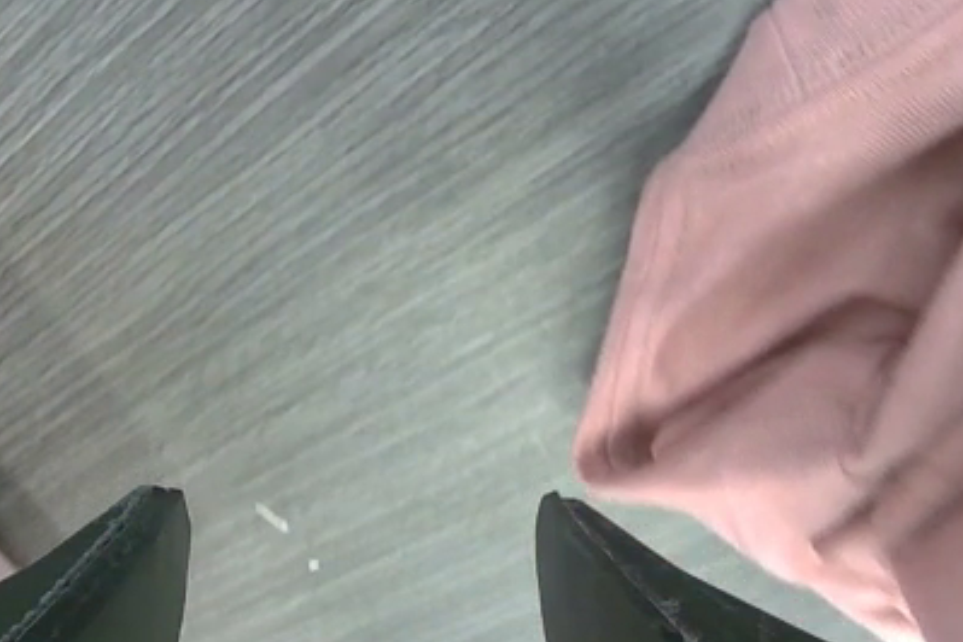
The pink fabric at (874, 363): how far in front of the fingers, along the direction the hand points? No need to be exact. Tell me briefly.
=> The pink fabric is 0.03 m ahead.
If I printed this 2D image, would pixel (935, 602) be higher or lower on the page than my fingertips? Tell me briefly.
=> In the 2D image, pixel (935, 602) appears lower than the fingertips.
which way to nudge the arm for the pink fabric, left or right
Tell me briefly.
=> Looks like right.
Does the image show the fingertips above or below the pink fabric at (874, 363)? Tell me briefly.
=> In the image, the fingertips are below the pink fabric at (874, 363).
